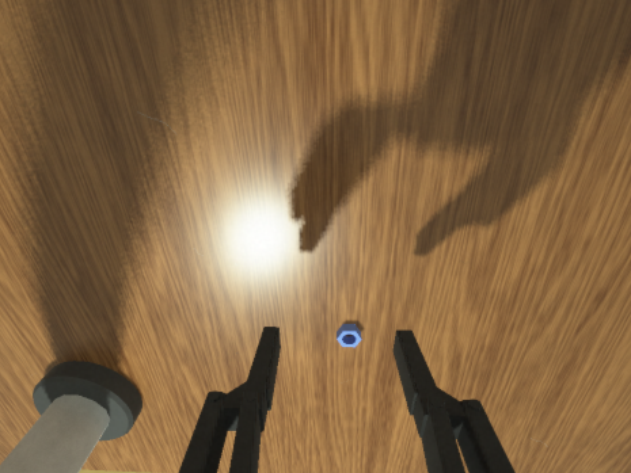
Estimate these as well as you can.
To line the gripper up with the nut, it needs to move 1.4 cm right.
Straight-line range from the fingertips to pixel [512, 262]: 13.1 cm.
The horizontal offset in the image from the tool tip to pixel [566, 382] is 19.3 cm right.
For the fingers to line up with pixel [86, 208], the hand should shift 16.4 cm left.
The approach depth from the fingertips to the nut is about 5.8 cm.
